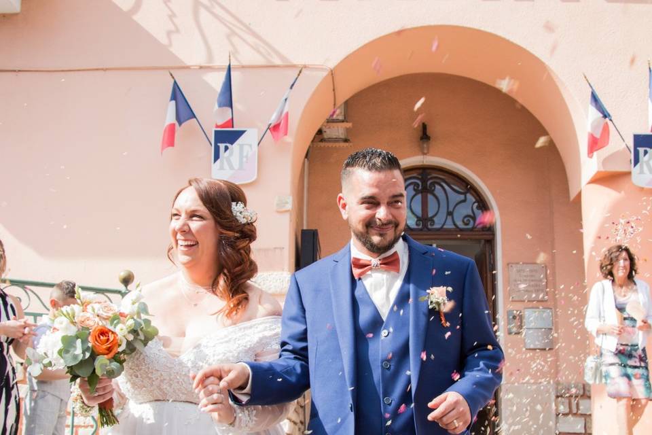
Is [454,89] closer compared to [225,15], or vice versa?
[225,15]

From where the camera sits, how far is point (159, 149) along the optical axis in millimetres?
7363

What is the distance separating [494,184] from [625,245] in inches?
108

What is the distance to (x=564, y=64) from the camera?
24.2 ft

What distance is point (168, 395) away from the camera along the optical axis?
319 centimetres

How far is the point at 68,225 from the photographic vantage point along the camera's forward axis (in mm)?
7305

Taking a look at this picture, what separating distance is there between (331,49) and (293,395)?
5131mm

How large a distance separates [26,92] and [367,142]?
4.14 metres

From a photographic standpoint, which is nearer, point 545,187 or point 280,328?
point 280,328

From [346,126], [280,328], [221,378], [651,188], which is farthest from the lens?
[346,126]

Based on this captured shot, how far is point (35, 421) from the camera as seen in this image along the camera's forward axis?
5723mm

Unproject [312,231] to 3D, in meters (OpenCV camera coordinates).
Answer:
(-0.14, 0.15, 8.12)

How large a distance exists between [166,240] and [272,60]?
79.2 inches

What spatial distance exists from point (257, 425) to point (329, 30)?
207 inches

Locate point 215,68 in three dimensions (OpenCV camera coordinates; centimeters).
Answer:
(-107, -145, 749)

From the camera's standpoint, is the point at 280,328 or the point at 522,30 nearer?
the point at 280,328

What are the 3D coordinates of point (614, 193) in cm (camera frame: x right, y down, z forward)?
(271, -23, 721)

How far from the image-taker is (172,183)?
287 inches

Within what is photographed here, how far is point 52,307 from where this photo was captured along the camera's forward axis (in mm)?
5664

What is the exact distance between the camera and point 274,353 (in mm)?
3211

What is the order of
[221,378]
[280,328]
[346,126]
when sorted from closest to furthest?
[221,378] → [280,328] → [346,126]

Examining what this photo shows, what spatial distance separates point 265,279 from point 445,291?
4.28 metres

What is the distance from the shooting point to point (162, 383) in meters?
3.16
